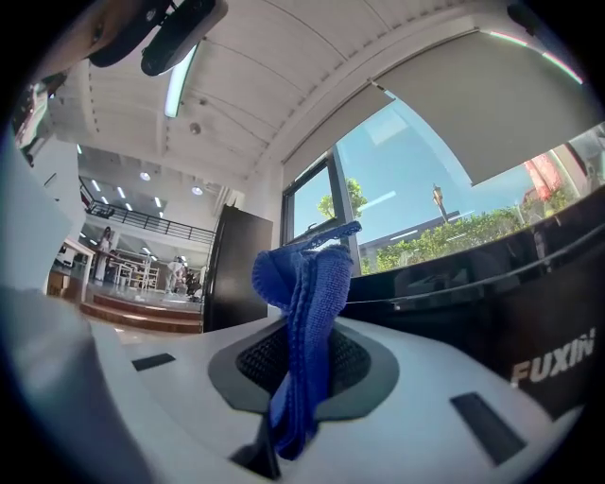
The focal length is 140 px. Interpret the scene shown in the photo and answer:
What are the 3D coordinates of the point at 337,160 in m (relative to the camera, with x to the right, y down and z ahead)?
(0.339, -0.881, 1.377)

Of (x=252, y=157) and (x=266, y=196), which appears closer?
(x=266, y=196)

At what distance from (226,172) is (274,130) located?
1447mm

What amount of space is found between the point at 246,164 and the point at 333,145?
6.766ft

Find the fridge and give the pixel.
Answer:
[529,313]

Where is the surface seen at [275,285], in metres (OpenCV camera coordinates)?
(-0.023, 0.032, 0.103)

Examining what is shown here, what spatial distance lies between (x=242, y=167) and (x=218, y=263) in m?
2.664

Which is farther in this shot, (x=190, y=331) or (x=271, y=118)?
(x=271, y=118)

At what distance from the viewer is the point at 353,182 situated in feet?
4.141

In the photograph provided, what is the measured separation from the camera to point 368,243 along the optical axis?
3.355 feet

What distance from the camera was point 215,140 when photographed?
1.982 m

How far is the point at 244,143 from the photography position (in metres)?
2.166

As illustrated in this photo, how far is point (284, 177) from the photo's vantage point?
2.135 meters

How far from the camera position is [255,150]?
235.3cm

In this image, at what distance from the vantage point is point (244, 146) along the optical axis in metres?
2.235

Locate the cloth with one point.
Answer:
(306,321)

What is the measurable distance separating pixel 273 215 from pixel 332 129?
4.278 feet

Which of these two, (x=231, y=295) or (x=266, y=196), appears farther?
(x=266, y=196)

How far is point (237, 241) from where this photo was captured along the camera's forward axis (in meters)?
0.920
